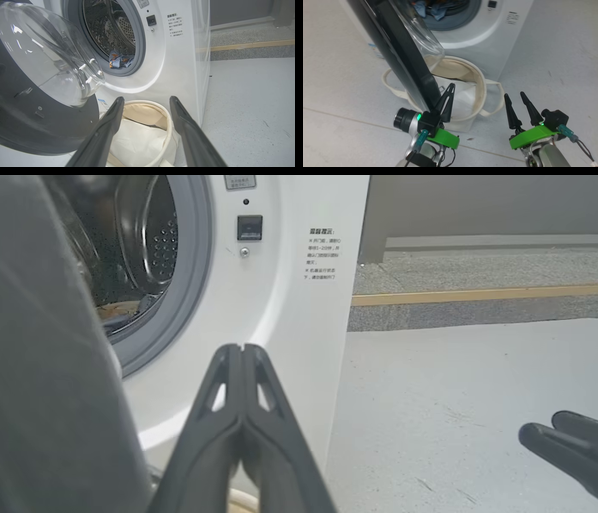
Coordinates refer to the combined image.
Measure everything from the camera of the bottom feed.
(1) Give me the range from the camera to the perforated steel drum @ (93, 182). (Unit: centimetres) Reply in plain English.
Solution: The z-distance from the camera to the perforated steel drum @ (93, 182) is 61.4 cm.
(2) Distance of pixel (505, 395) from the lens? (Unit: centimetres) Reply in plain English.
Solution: Pixel (505, 395) is at a depth of 100.8 cm.
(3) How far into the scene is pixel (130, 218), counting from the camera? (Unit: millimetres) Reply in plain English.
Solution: The distance from the camera to pixel (130, 218) is 656 mm.
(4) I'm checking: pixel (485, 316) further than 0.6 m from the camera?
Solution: Yes.
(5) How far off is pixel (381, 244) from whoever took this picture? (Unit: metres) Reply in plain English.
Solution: Pixel (381, 244) appears at a camera distance of 1.340 m.
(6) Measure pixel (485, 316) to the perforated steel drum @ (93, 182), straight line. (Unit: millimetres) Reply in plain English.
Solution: A string stretched from pixel (485, 316) to the perforated steel drum @ (93, 182) would measure 1121 mm.
